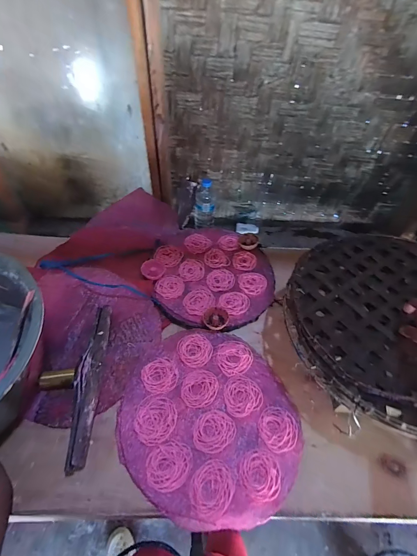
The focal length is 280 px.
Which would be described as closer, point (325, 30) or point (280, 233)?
point (325, 30)

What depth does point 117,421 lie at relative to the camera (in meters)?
0.546

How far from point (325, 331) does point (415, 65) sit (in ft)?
2.286

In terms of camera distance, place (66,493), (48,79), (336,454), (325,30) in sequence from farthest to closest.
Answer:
(48,79) → (325,30) → (336,454) → (66,493)

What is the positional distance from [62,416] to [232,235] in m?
0.627

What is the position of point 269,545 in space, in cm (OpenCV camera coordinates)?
(24.5, 106.6, 112.0)

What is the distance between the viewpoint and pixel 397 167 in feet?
2.989

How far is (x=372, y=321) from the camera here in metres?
0.539

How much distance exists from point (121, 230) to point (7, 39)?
23.02 inches

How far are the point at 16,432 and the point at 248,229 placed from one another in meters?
0.847

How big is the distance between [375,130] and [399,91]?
102 mm

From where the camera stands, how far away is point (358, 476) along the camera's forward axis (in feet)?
1.690

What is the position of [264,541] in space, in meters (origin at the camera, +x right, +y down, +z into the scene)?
(0.223, 1.057, 1.129)

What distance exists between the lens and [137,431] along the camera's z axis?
1.744 feet

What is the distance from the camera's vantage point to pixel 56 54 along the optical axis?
87.0 cm

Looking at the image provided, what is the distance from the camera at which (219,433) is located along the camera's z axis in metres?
0.536

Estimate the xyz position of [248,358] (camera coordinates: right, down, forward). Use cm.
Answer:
(8.9, 18.2, 63.4)

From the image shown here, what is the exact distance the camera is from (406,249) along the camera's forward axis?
66.0 centimetres

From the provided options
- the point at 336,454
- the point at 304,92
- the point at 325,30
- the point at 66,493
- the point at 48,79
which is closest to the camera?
the point at 66,493

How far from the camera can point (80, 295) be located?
0.673 m

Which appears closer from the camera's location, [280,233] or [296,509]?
[296,509]

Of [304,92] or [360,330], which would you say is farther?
[304,92]

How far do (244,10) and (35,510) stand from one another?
103.2cm
